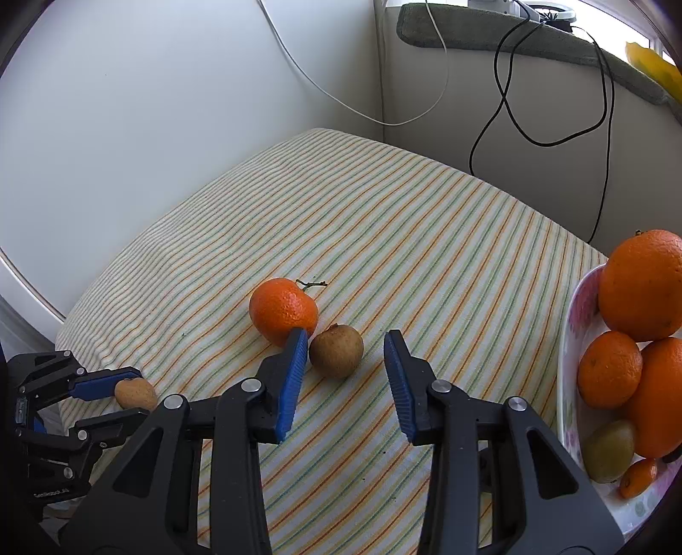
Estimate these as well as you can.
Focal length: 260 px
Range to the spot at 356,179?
About 23.2 centimetres.

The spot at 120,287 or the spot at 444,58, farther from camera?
That would be the spot at 444,58.

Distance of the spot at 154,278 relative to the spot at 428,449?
~23.1 centimetres

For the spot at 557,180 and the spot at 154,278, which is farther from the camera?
I'd go with the spot at 557,180.

